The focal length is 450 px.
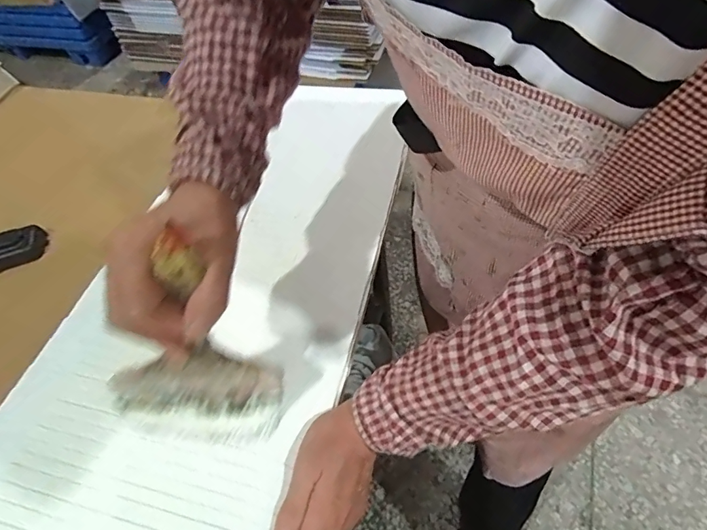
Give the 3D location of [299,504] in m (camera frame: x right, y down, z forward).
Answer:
(-0.038, 0.175, 0.329)

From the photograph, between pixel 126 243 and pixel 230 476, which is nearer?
pixel 126 243

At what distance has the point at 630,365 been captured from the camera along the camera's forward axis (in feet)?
0.699

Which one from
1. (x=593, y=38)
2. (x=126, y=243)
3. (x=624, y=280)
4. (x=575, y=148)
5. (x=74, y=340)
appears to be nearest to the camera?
(x=593, y=38)

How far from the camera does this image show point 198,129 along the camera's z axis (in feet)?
1.032

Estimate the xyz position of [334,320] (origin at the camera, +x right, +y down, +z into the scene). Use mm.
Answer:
(-17, 53, 433)

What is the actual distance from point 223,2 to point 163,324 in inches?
9.09

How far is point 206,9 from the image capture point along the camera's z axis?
0.336 m

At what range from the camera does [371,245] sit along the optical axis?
47.7cm

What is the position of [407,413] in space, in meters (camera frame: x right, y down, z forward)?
(0.041, 0.110, 0.327)

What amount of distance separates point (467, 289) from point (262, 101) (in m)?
0.253

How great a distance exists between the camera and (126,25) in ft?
7.143

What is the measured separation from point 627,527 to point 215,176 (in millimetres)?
1122

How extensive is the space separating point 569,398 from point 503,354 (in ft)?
0.148

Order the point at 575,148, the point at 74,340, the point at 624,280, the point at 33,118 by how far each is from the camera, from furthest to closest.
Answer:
the point at 33,118
the point at 74,340
the point at 624,280
the point at 575,148

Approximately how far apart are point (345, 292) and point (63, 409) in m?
0.270

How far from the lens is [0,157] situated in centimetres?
84.0

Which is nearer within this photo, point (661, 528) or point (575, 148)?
point (575, 148)

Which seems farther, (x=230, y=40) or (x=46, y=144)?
(x=46, y=144)

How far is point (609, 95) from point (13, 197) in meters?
1.001

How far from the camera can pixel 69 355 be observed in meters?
0.457

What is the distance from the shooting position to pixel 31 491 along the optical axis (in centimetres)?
37.3

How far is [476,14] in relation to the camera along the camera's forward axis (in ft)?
0.610
